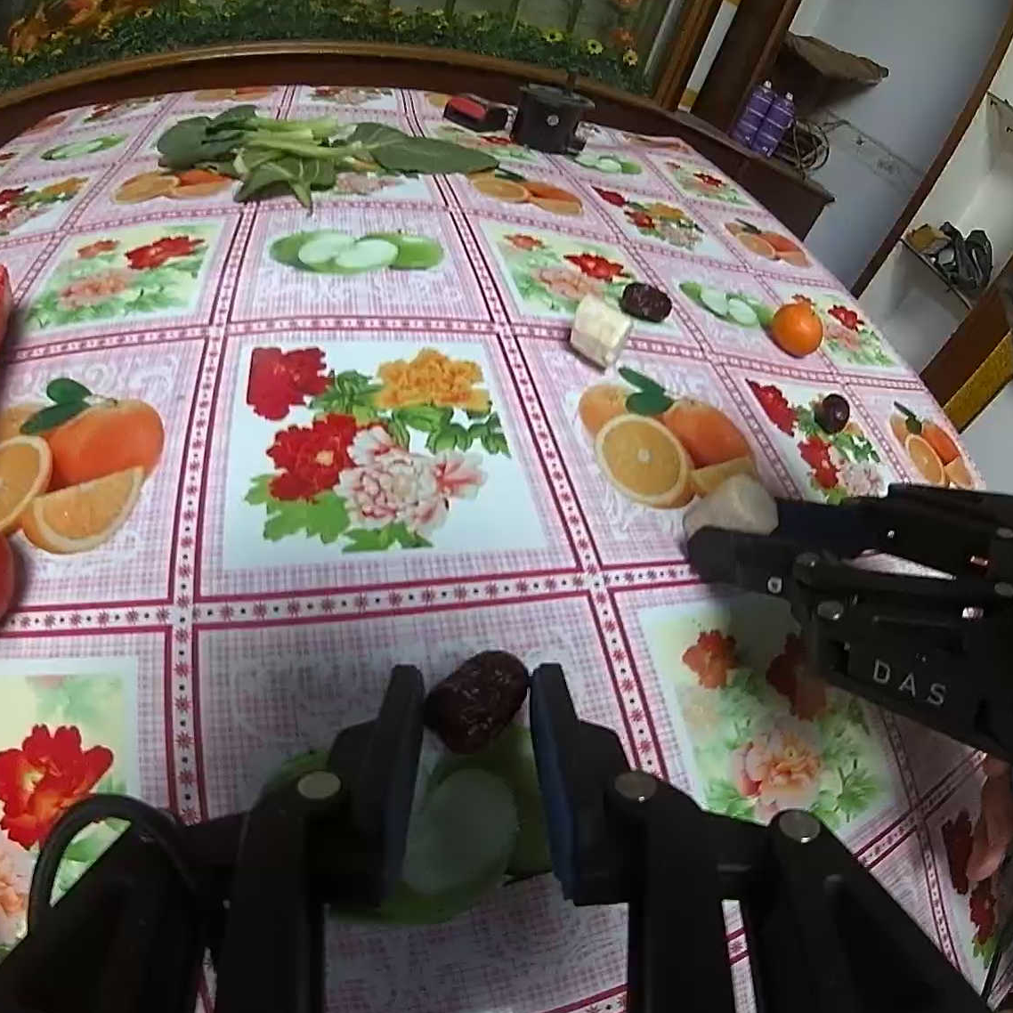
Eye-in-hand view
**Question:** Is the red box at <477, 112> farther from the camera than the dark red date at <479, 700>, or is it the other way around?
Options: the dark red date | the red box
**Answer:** the red box

